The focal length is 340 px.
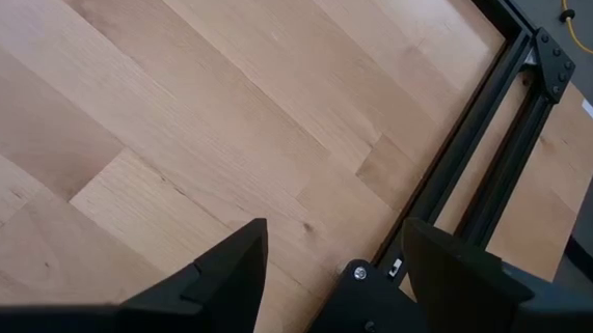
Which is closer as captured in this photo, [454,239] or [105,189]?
[454,239]

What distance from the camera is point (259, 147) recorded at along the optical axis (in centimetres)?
25.2

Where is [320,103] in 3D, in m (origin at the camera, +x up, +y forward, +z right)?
(0.052, 0.276, 0.020)

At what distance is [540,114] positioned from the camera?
339mm

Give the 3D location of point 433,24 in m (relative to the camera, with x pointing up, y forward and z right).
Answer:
(0.143, 0.334, 0.138)

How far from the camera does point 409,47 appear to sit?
0.318 metres

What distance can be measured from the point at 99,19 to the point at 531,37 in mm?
402

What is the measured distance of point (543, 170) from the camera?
1.145 feet

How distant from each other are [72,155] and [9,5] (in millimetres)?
100

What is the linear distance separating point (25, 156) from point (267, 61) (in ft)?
0.558

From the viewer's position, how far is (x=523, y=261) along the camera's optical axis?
319 millimetres

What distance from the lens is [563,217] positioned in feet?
1.145

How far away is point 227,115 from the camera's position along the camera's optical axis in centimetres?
24.9

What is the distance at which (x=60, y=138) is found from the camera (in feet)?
0.696

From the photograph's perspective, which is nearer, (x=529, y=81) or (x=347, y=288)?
(x=347, y=288)

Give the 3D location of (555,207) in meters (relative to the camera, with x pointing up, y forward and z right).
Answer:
(-0.045, 0.347, 0.278)

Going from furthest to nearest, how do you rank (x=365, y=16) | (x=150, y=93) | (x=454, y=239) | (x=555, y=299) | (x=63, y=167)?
(x=365, y=16)
(x=150, y=93)
(x=63, y=167)
(x=454, y=239)
(x=555, y=299)

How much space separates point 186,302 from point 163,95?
20.8 centimetres

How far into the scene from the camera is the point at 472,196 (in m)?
0.307

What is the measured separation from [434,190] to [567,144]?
214 mm

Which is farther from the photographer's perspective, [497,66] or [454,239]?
[497,66]

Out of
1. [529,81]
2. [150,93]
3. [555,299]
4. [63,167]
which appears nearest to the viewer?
[555,299]

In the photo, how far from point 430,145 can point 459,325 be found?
0.835 ft
